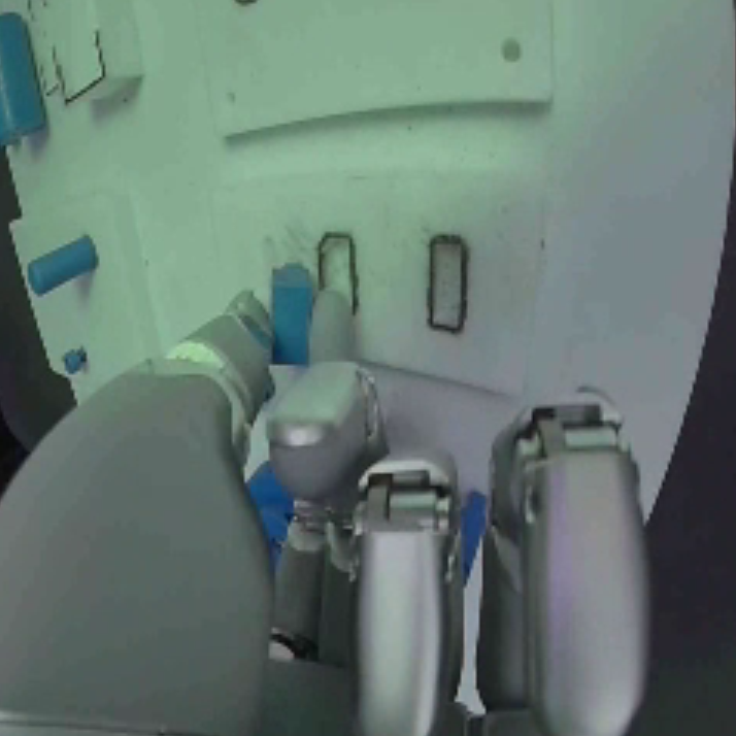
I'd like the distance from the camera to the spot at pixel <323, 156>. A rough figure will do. 14 cm.
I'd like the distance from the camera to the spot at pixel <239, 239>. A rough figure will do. 16 cm.
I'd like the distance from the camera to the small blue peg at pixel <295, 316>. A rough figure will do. 14 cm.
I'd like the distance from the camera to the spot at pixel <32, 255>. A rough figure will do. 22 cm.
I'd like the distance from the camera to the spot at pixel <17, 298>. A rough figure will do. 29 cm.
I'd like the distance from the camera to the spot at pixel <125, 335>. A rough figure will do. 21 cm.
